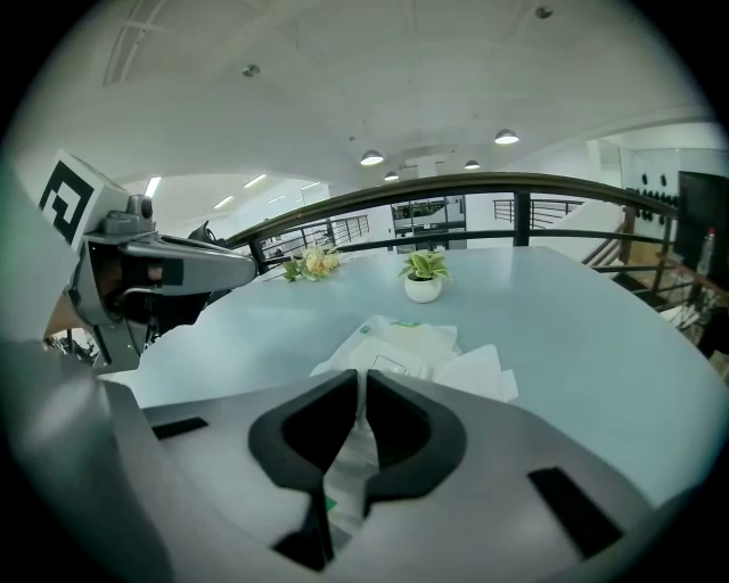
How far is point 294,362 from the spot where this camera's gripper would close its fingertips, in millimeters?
140

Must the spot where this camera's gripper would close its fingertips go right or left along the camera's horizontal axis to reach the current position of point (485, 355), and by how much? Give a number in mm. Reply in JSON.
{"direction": "right", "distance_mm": 96}

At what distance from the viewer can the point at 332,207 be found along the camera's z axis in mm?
702

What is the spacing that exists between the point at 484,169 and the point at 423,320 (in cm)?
707.4

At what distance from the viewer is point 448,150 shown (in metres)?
4.457

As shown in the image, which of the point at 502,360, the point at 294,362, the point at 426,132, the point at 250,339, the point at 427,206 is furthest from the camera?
the point at 427,206

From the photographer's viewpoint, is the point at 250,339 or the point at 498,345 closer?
the point at 498,345

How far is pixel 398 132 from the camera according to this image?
3704mm

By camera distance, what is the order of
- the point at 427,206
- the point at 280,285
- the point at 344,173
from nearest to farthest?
the point at 280,285, the point at 344,173, the point at 427,206

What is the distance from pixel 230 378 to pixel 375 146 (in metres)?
6.050

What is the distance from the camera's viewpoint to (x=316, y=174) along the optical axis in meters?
3.942

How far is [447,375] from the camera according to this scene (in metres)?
0.114

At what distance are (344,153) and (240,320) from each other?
19.348ft

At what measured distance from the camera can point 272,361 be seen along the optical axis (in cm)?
21.1

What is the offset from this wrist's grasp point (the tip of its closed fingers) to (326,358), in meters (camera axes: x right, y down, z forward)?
(-0.043, 0.036, 0.098)

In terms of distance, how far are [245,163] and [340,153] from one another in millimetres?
3239

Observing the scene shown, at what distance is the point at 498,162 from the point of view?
4.015m

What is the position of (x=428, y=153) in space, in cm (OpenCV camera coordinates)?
(209.0, -450.2, 468.2)

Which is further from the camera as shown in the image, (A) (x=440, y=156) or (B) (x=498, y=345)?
(A) (x=440, y=156)

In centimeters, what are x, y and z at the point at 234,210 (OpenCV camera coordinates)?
(-491.5, -289.5, 514.0)

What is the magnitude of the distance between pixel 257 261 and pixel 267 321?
2.870 feet

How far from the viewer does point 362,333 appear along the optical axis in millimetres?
175

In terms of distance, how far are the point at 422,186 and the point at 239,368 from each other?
72.7cm

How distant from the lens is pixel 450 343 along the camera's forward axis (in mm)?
150

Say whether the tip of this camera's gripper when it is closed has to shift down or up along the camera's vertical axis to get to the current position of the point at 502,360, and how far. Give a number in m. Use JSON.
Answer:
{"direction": "down", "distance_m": 0.024}

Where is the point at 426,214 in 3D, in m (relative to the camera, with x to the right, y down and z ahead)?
(2.311, -2.806, 6.092)

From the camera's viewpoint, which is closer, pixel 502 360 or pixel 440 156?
pixel 502 360
